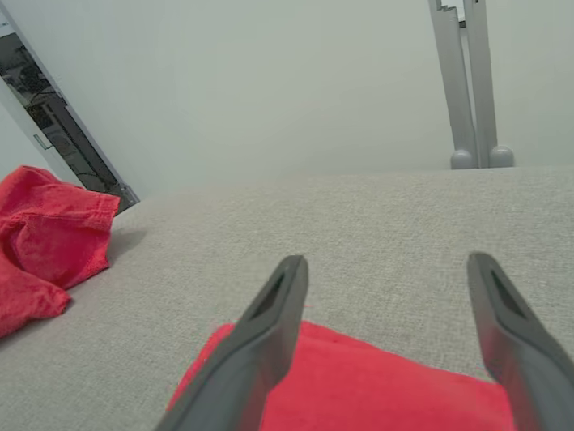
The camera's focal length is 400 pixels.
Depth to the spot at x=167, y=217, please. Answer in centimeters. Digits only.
54.8
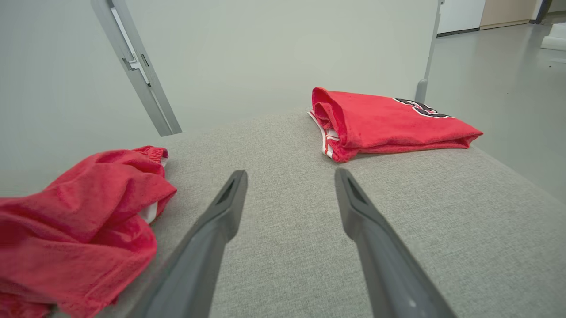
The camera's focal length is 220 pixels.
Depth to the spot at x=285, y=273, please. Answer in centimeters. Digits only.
18.4
